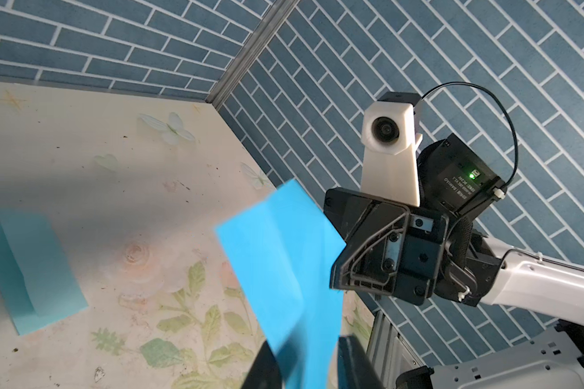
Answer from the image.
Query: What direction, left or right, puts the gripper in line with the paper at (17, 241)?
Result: left
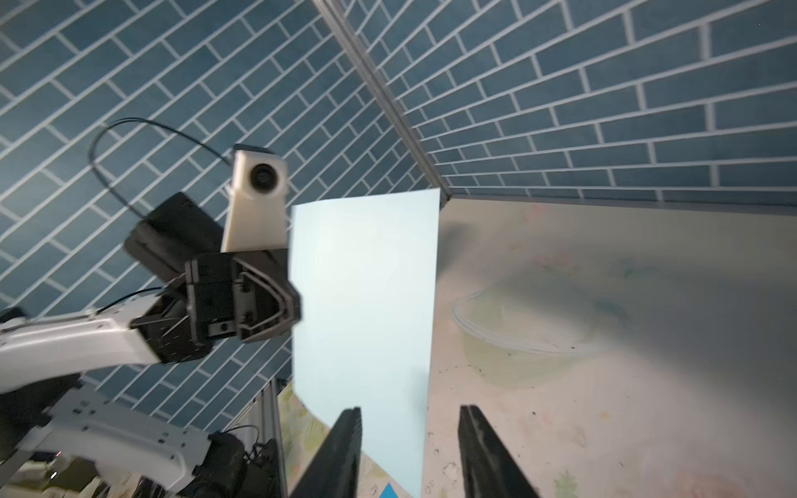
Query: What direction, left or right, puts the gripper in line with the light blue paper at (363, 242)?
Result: left
